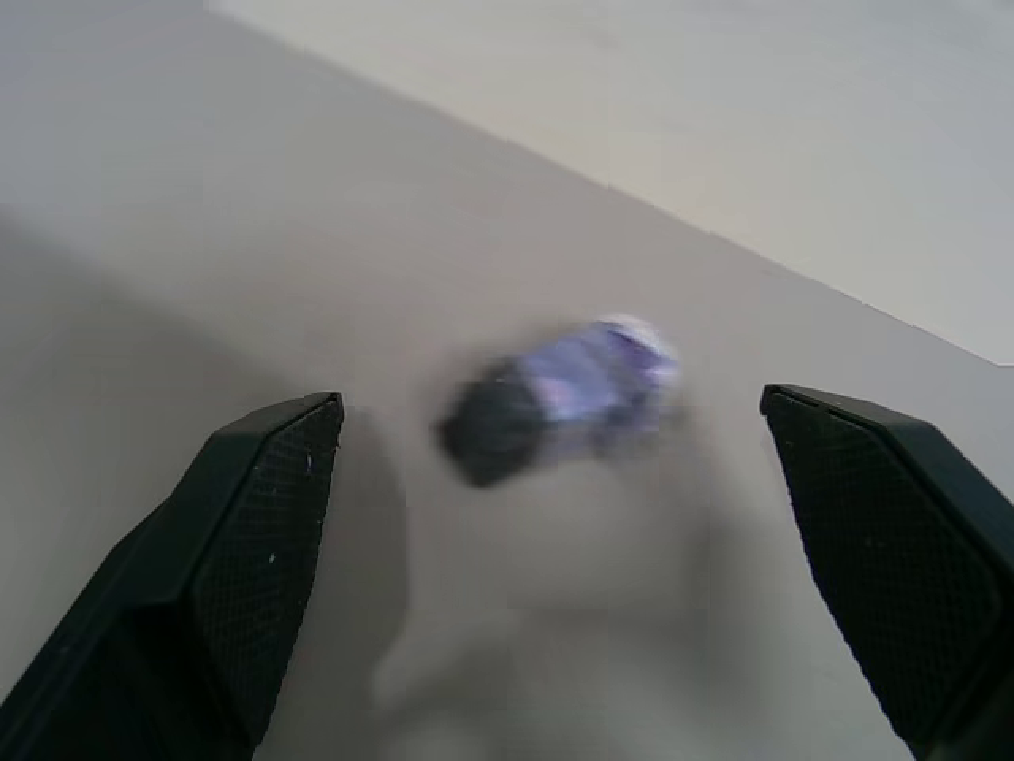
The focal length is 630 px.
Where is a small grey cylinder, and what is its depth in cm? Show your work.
Position in the image: (587, 381)
Edge pixels: (541, 343), (576, 455)
Apparent span = sqrt((576 - 541)**2 + (455 - 343)**2) = 117 px
Physical span ~ 1.9 cm
Distance = focal length * physical span / apparent span = 630 * 1.9 / 117 = 10.2 cm
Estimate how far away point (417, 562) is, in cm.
9.0
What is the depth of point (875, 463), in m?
0.072
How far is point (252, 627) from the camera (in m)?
0.066
